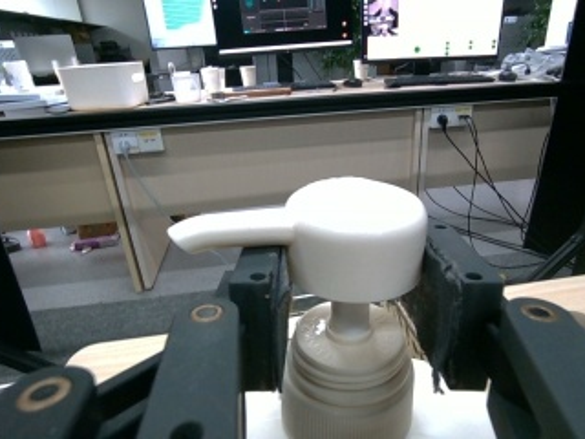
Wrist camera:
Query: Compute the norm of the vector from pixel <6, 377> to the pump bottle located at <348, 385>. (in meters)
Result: Approx. 1.55 metres.
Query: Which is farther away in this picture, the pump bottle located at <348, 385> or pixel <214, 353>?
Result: The pump bottle located at <348, 385>.
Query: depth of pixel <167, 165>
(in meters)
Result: Approx. 1.50 metres.
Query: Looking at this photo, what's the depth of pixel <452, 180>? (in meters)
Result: Approx. 1.57 metres.
